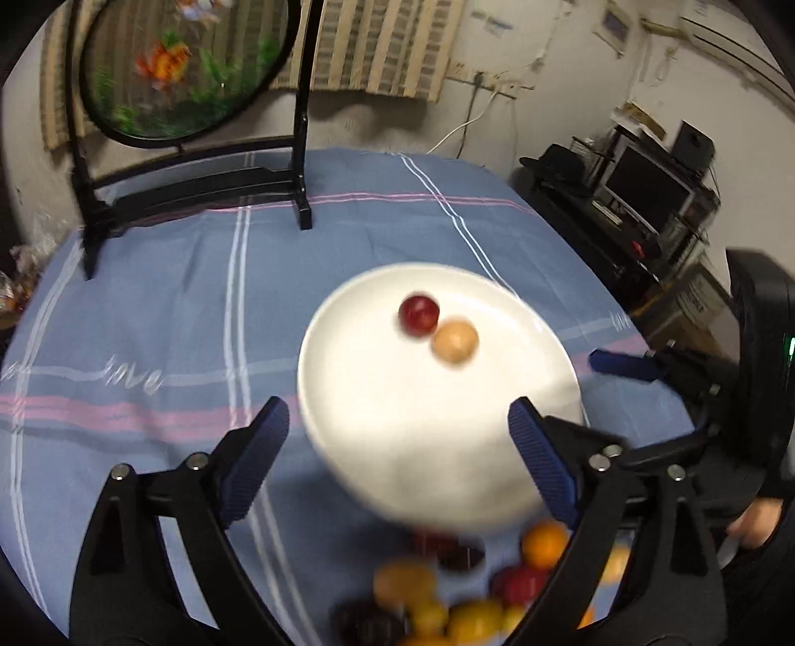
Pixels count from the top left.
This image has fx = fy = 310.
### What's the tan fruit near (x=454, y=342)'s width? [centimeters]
Looks like 4.1cm.

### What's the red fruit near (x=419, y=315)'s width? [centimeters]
Looks like 3.7cm.

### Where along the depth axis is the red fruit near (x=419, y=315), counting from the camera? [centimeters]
Its depth is about 26.9cm.

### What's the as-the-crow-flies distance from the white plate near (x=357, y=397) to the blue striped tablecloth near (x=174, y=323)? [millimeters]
About 197mm apart.

